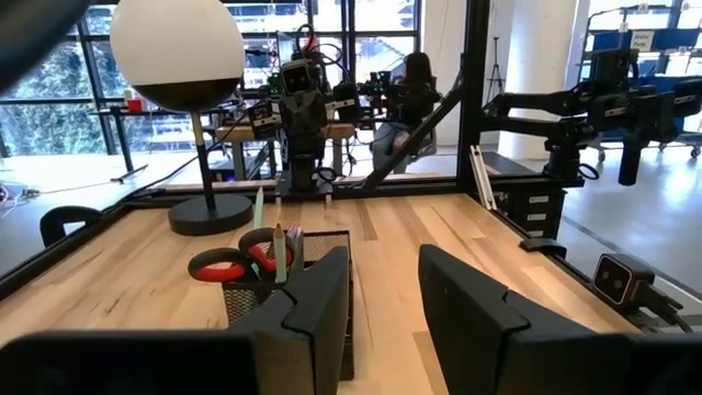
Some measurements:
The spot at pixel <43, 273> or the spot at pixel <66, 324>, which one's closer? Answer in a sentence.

The nearer one is the spot at pixel <66, 324>.

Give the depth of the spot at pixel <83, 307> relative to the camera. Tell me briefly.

Around 42.3 cm.

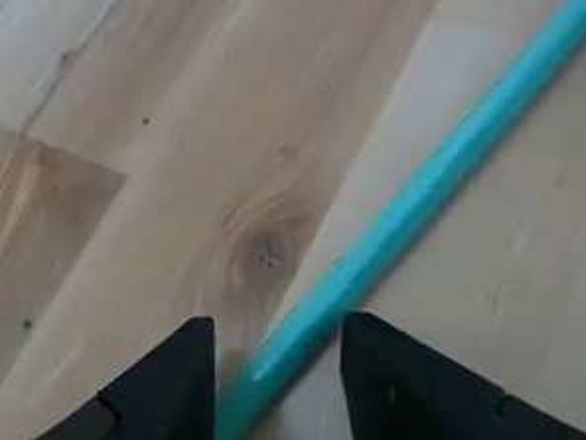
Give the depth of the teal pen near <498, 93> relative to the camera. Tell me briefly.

Around 12.4 cm.

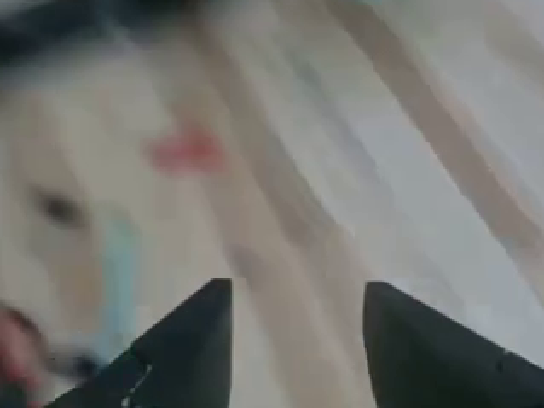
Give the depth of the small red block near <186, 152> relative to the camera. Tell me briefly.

Around 46.1 cm.

